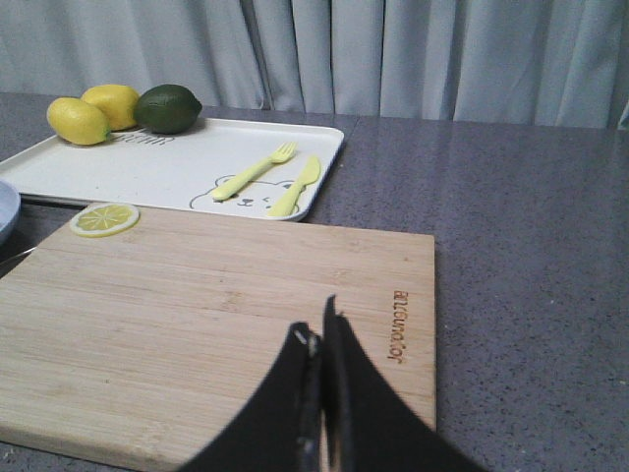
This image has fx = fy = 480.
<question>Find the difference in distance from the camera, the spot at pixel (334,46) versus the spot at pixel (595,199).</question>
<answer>0.207 m</answer>
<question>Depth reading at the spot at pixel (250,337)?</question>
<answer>0.316 m</answer>
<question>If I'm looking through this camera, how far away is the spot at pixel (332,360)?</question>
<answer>0.092 m</answer>
